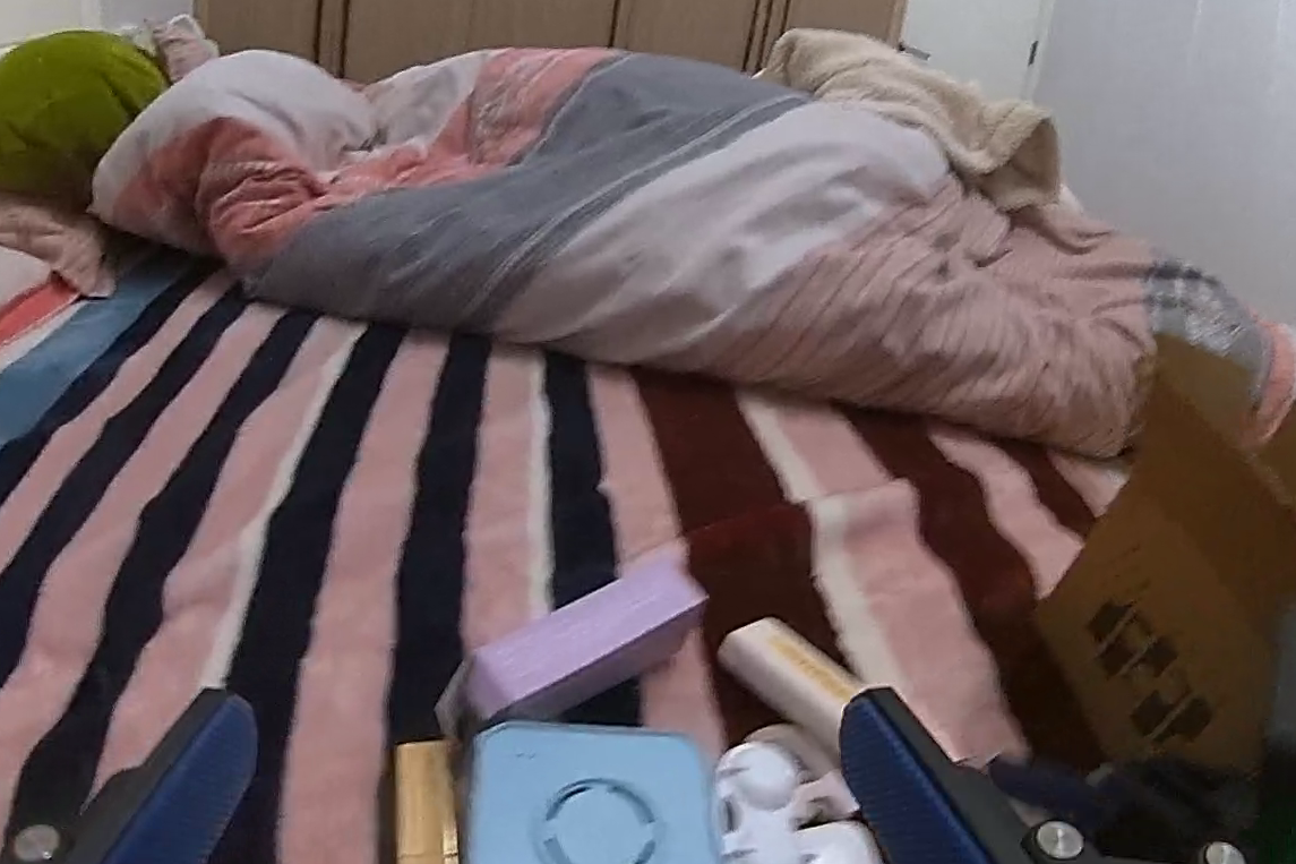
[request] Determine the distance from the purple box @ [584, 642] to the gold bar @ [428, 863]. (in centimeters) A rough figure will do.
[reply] It's about 9 centimeters.
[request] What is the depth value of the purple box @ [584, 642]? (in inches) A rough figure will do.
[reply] Depth: 9 inches.
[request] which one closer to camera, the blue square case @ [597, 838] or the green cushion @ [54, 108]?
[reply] The closer one is the blue square case.
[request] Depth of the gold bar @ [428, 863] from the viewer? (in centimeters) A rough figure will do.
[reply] 20 centimeters from the camera.
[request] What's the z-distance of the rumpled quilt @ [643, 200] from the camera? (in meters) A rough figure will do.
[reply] 0.46 meters from the camera.
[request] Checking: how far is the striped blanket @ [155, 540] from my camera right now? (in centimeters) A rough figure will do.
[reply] It's 30 centimeters away.
